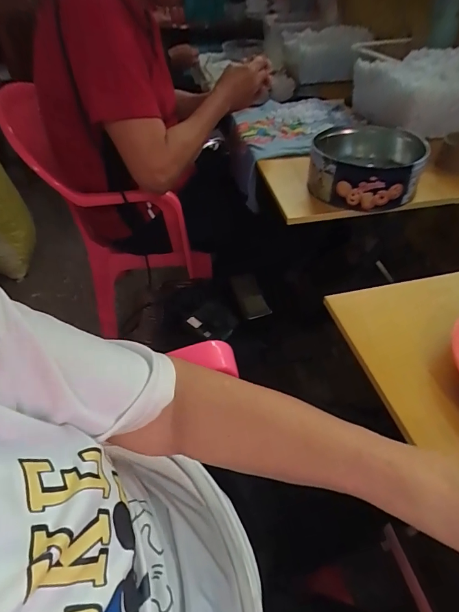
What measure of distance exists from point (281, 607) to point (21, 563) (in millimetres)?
283

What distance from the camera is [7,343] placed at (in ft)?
0.67

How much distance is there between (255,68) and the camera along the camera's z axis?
0.83 metres

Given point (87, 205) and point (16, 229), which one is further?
point (16, 229)

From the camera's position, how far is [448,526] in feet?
0.73

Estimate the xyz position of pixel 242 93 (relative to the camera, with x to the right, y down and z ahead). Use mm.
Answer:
(31, -491, 881)

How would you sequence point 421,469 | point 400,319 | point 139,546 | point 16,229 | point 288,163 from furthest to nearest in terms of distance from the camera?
1. point 16,229
2. point 288,163
3. point 400,319
4. point 139,546
5. point 421,469

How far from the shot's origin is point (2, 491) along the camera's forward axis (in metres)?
0.18

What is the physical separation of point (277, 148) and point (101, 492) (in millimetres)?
824

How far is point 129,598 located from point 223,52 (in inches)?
100.18

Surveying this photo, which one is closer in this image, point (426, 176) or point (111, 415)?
point (111, 415)

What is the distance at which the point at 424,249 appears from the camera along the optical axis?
132.4cm

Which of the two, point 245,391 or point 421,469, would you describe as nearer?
point 421,469

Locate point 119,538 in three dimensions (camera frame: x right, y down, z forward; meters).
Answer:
(-0.066, 0.139, 0.228)

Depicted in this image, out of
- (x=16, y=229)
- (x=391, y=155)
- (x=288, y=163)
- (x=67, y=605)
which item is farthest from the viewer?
(x=16, y=229)

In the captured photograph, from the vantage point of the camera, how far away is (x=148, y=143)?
0.73 metres

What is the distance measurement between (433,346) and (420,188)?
352 millimetres

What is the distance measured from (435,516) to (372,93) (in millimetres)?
1048

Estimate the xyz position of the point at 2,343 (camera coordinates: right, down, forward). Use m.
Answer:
(-0.121, 0.020, 0.203)

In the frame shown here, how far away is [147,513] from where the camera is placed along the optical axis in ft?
0.98

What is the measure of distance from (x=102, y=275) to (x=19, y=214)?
0.66 meters

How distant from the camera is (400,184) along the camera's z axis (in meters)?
0.61

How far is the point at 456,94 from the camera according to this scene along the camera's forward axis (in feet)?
2.73
